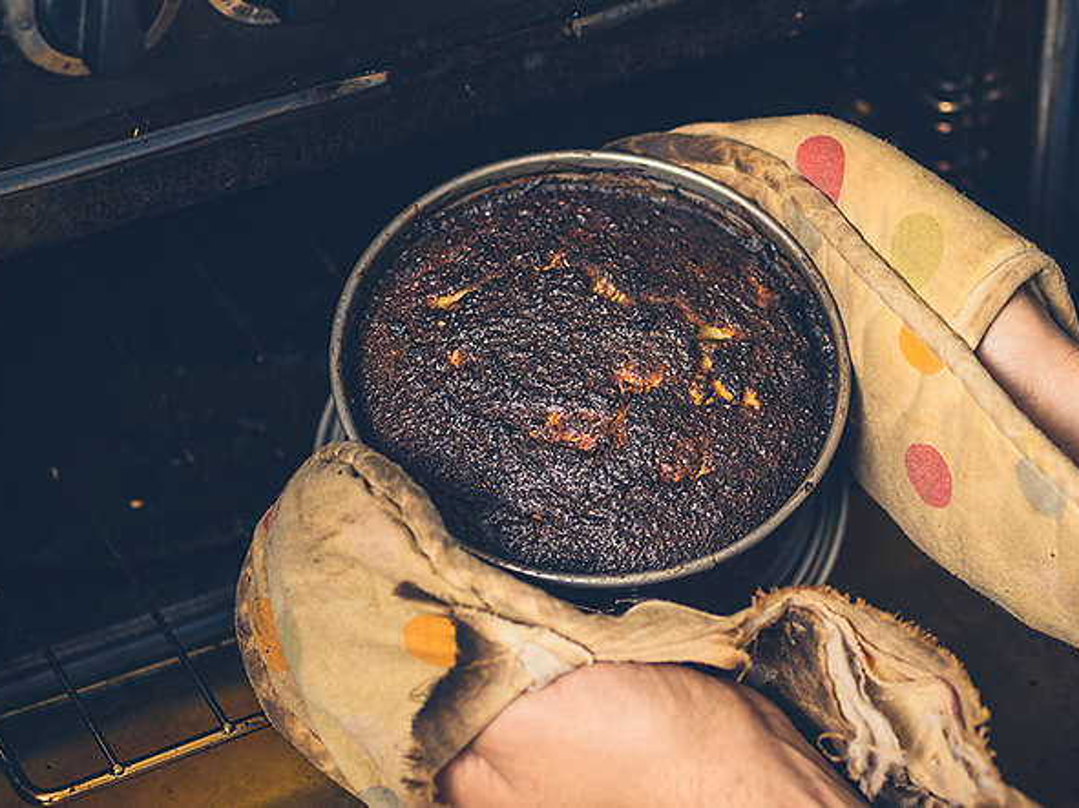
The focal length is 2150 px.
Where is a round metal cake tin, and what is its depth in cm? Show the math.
Position in the image: (680, 185)
Edge pixels: (397, 217), (838, 444)
Span in pixels = √((838 - 397)² + (444 - 217)²) = 496 px
Actual span ≈ 20.3 cm
Depth = focal length · actual span / span in pixels = 2150 · 20.3 / 496 = 88.0 cm
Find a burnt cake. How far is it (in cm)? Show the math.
Position in the image: (592, 371)
Edge pixels: (351, 331), (831, 413)
Span in pixels = √((831 - 351)² + (413 - 331)²) = 487 px
Actual span ≈ 19.2 cm
Depth = focal length · actual span / span in pixels = 2150 · 19.2 / 487 = 84.8 cm
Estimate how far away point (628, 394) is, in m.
0.838
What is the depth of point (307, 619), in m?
0.805
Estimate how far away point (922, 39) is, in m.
0.983
